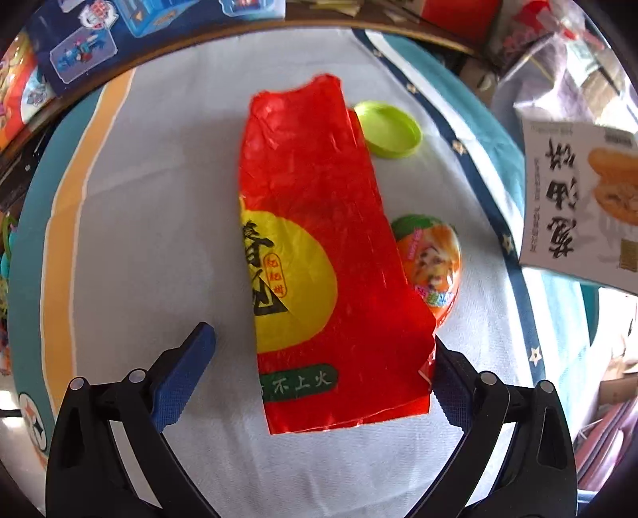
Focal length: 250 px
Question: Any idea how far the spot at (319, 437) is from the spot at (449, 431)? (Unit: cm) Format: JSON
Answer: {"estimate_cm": 7.9}

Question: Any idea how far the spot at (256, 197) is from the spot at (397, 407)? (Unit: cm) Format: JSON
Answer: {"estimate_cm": 11.4}

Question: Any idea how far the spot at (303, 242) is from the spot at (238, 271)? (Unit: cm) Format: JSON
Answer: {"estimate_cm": 4.3}

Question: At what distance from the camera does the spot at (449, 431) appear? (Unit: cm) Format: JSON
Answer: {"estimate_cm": 10.1}

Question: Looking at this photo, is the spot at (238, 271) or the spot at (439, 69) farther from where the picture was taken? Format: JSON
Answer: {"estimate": "spot at (439, 69)"}

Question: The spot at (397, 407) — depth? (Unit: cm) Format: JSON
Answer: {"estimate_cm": 7.9}

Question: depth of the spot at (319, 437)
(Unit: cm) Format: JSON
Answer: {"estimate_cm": 10.0}

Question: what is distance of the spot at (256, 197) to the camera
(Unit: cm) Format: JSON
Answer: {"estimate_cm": 11.7}

